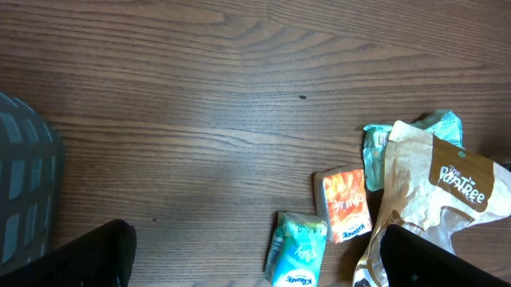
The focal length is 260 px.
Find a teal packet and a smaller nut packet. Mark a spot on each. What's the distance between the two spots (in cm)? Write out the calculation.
Teal packet: at (299, 242), depth ~ 25.8 cm
Smaller nut packet: at (339, 190), depth ~ 27.7 cm
Gap in the image plane ~ 6.7 cm
Depth gap = 27.7 - 25.8 = 1.9 cm
Distance = sqrt(gap in the image plane**2 + depth gap**2) = sqrt(6.7**2 + 1.9**2) = 7.0 cm
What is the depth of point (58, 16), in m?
0.237
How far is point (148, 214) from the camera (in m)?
0.257
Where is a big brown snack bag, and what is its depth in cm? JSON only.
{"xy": [448, 192], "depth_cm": 25.7}
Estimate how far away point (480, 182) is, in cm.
26.3
